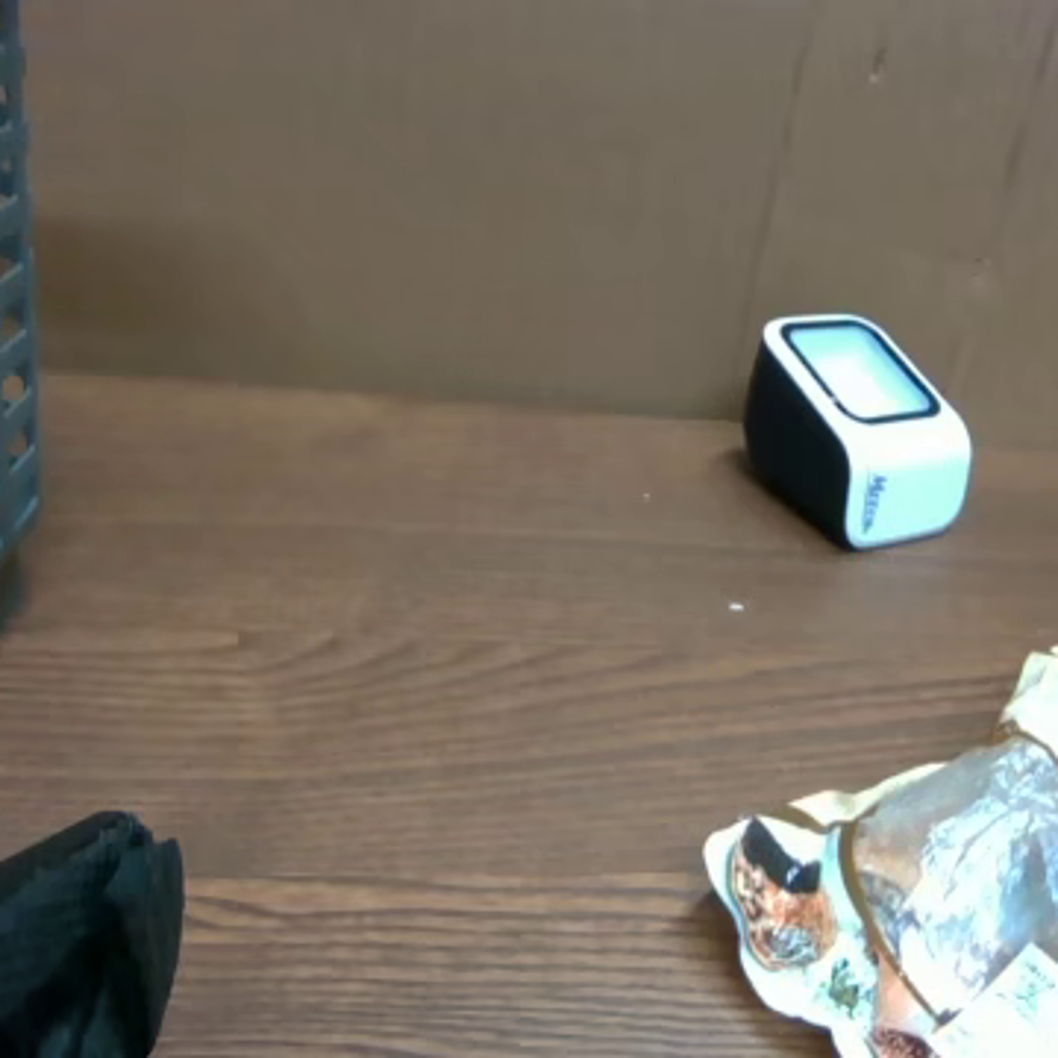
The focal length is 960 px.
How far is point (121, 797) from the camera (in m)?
0.31
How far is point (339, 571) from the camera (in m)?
0.44
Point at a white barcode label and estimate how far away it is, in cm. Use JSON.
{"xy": [1035, 1012], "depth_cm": 24.9}
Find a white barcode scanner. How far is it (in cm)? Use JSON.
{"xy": [859, 445], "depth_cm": 48.9}
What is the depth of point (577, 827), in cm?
32.3
